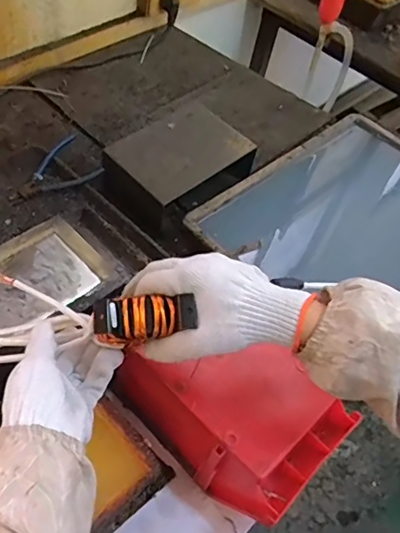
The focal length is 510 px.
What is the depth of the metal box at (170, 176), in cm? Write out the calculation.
Opposite edges: (114, 202), (230, 125)
True size ~ 22.5 cm
Size in the image = sqrt((230 - 114)**2 + (202 - 125)**2) = 139 px
Distance from the camera = focal length * true size / size in the image = 510 * 22.5 / 139 = 82.6 cm
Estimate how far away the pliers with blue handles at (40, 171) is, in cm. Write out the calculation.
Opposite edges: (9, 198), (104, 169)
True size ~ 15.8 cm
Size in the image = sqrt((104 - 9)**2 + (198 - 169)**2) = 99 px
Distance from the camera = focal length * true size / size in the image = 510 * 15.8 / 99 = 81.4 cm
